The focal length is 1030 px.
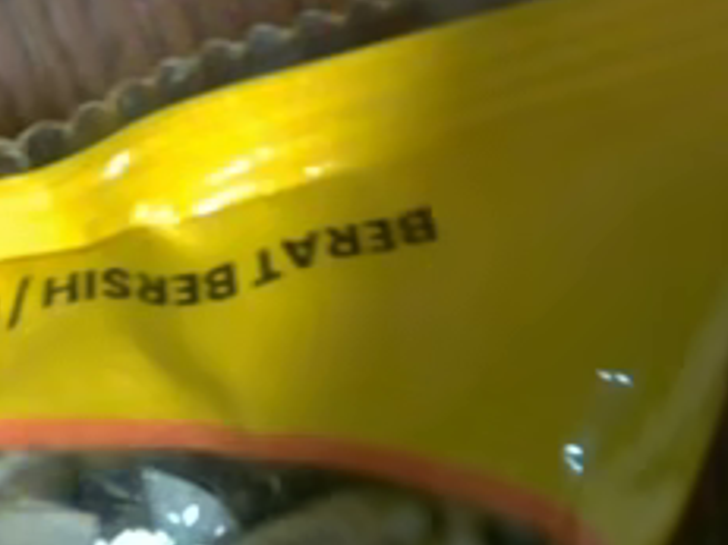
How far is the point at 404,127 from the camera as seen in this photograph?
0.069 metres

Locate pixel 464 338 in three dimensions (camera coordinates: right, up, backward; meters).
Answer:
(0.006, -0.004, -0.068)

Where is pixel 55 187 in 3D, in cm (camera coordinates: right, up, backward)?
(-2.2, 0.6, -7.2)

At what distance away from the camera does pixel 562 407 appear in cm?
7.1

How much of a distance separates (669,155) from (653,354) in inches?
0.50

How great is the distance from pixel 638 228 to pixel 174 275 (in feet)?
0.097

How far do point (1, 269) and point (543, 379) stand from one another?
38 mm

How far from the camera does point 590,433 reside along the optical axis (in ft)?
0.234

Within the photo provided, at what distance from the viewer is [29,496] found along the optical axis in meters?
0.065

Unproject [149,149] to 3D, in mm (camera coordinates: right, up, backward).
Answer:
(-15, 9, -71)

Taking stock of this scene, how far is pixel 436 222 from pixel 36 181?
0.029m

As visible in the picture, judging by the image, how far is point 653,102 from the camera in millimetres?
69

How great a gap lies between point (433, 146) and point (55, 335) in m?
0.028

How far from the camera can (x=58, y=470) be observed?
65mm

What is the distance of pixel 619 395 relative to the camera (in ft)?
0.234

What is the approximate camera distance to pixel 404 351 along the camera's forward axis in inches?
2.67

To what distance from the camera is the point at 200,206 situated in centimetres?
7.0
